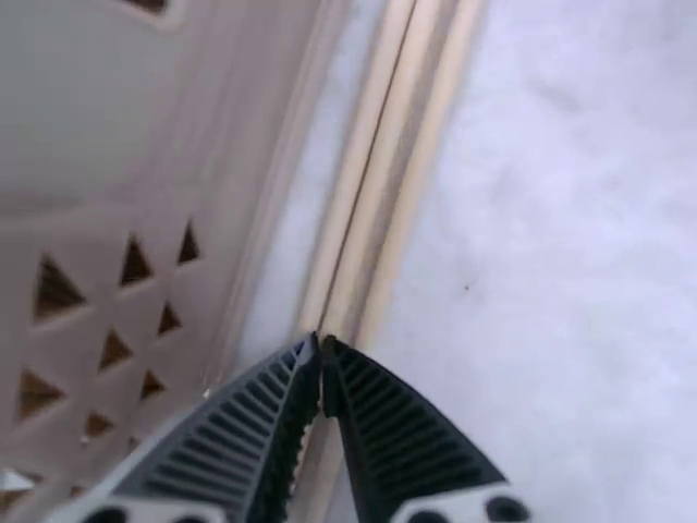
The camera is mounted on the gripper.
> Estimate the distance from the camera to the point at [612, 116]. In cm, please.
Roughly 10.5 cm.
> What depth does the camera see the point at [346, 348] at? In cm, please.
11.9 cm, roughly.
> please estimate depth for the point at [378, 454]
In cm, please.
9.3 cm or so.
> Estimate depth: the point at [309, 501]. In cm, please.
Its depth is about 13.8 cm.
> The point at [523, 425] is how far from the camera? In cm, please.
12.4 cm or so.
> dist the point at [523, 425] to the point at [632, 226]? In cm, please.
Best guess: 5.4 cm.
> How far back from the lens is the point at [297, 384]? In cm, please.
10.9 cm or so.
